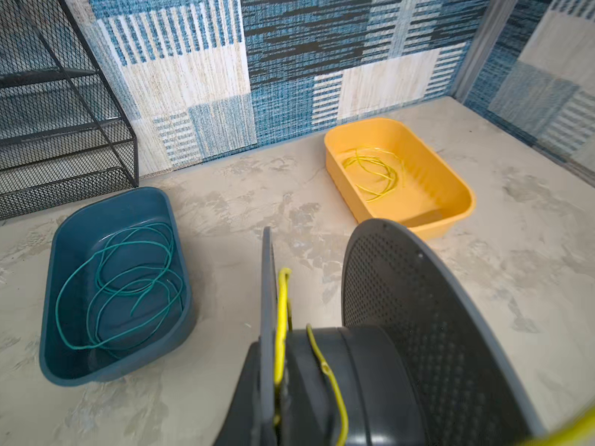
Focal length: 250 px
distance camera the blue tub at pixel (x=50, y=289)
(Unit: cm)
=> 28.1cm.
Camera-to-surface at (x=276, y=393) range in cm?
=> 7.2cm.
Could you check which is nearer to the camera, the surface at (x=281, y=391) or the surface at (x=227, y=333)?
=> The surface at (x=281, y=391).
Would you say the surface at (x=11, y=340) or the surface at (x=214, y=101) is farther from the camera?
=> The surface at (x=214, y=101).
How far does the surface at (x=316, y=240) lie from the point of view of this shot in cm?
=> 41.4cm.
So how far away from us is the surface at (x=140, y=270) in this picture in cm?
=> 36.7cm.
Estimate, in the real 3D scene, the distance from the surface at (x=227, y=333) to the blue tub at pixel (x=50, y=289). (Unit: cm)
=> 22.3cm.
